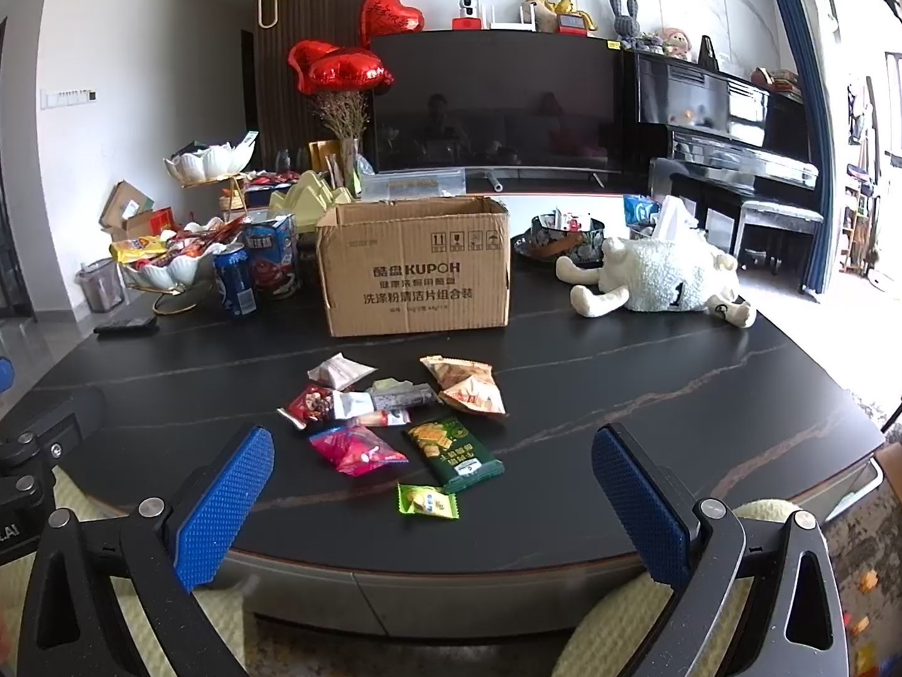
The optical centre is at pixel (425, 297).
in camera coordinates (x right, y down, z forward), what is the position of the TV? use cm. 27.6, -98.3, 165.5
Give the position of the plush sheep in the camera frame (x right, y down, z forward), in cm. 33.1, -4.8, 49.3
